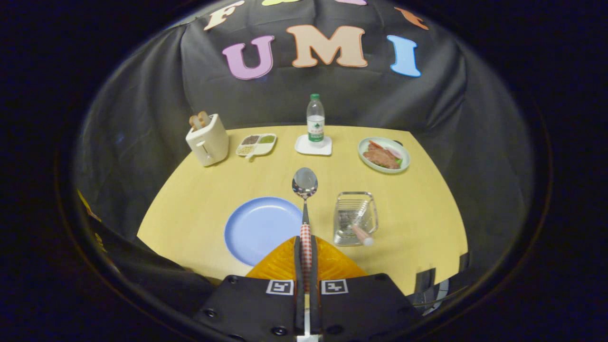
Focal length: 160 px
Which one's further back, the worktop at pixel x=418, y=209 or pixel x=246, y=126? Answer in JSON.
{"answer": "pixel x=246, y=126"}
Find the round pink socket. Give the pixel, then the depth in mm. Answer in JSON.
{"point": null, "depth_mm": null}
From the camera, how far is pixel x=432, y=197 in mm? Answer in JSON.
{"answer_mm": 373}
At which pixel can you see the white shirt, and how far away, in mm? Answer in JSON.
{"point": null, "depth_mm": null}
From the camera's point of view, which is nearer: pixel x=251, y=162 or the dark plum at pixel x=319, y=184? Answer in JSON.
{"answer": null}
Give a pixel on a bottle, and its distance along the optical axis in mm. Answer in JSON.
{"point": [315, 124], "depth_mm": 506}
What is the distance between the camera and pixel x=304, y=162 in mm? Answer in JSON.
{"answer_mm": 537}
